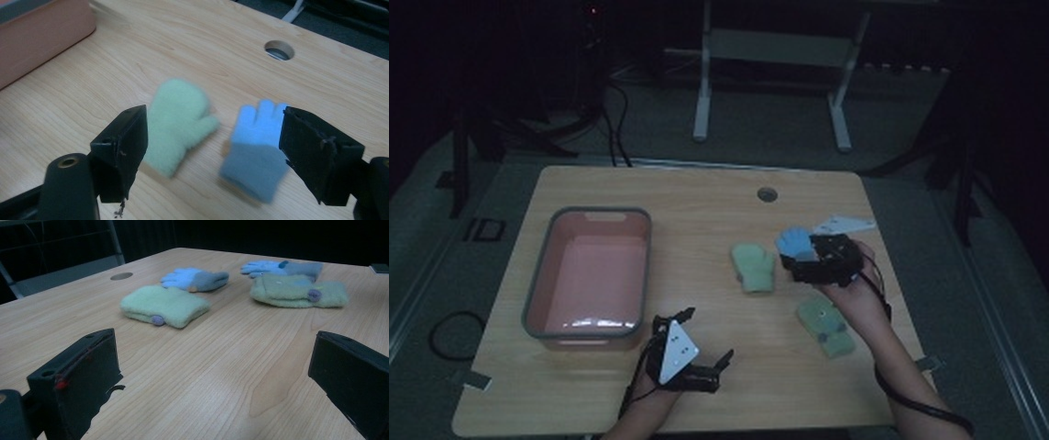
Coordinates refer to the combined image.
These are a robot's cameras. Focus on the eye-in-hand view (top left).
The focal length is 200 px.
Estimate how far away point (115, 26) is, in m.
0.344
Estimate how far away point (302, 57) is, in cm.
32.1
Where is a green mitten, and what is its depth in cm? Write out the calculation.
Location: (178, 124)
Edge pixels: (150, 105), (194, 146)
Size in the image = √((194 - 150)² + (146 - 105)²) = 60 px
Real size ≈ 7.1 cm
Distance from the camera = focal length · real size / size in the image = 200 · 7.1 / 60 = 23.7 cm
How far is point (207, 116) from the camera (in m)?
0.234
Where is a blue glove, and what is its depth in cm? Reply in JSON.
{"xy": [257, 147], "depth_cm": 22.0}
